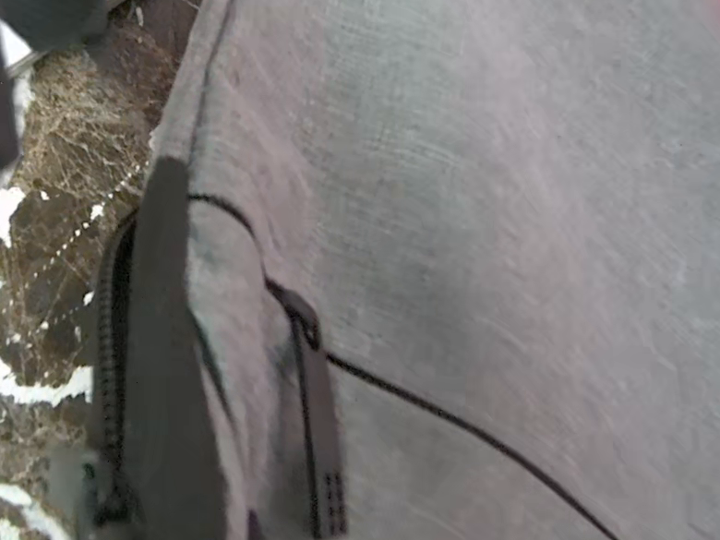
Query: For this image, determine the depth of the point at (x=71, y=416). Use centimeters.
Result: 17.5 centimeters
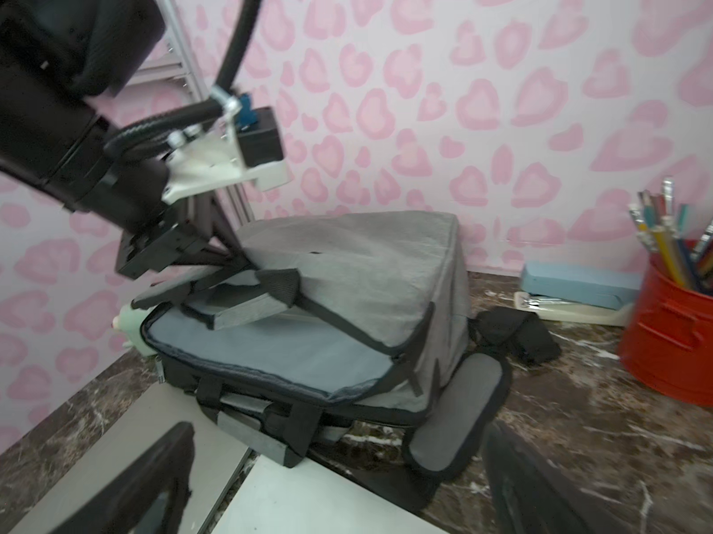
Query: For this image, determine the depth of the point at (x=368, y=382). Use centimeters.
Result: 27.8 centimeters
